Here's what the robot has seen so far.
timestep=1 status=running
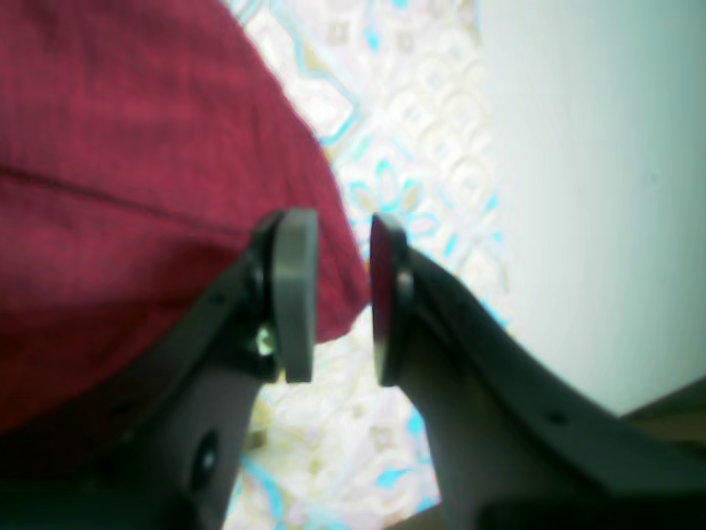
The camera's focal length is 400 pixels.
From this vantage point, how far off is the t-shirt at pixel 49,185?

0.137 m.

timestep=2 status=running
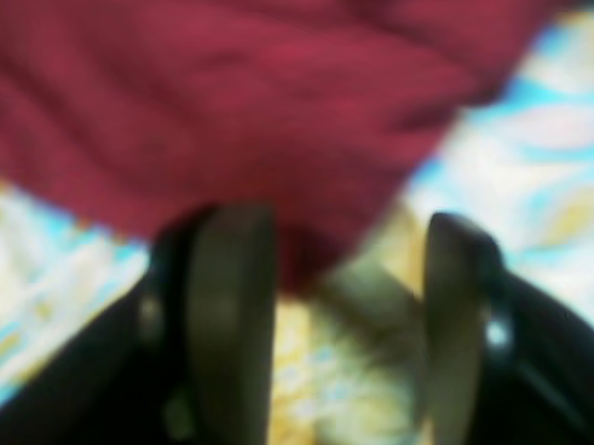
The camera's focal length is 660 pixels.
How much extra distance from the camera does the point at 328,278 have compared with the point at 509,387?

0.064 m.

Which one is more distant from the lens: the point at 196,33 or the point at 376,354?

The point at 196,33.

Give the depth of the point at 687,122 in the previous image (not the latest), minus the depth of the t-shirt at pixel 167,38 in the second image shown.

0.255 m.

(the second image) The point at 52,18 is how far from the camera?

0.174 m.

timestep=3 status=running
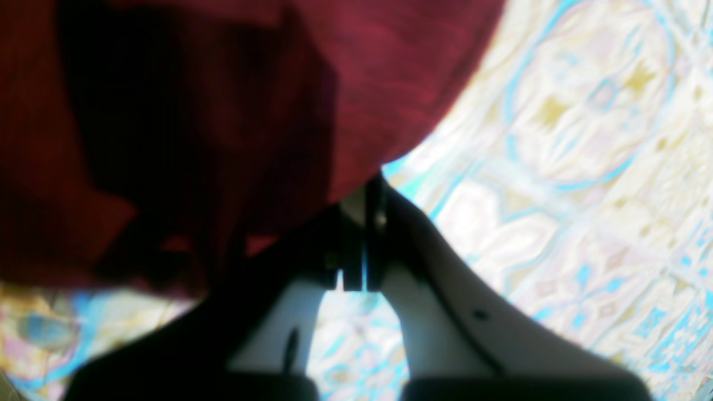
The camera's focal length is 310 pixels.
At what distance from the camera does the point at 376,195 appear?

0.093 m.

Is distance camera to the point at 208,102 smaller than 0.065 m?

No.

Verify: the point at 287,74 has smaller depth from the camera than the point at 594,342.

Yes.

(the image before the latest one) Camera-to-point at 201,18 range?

0.160 m.

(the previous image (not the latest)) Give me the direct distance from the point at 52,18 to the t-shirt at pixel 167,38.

0.033 m.

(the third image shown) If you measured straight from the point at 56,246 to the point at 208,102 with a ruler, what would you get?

0.069 m.

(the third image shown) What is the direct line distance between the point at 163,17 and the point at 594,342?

0.272 m.

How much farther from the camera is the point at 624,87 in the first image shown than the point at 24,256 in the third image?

0.263 m.

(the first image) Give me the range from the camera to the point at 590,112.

0.331 m.

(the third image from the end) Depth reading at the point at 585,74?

0.332 m.

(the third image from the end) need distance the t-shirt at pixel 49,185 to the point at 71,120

0.027 m.

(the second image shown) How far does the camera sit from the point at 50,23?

0.174 m.

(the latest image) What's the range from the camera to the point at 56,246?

0.099 m.

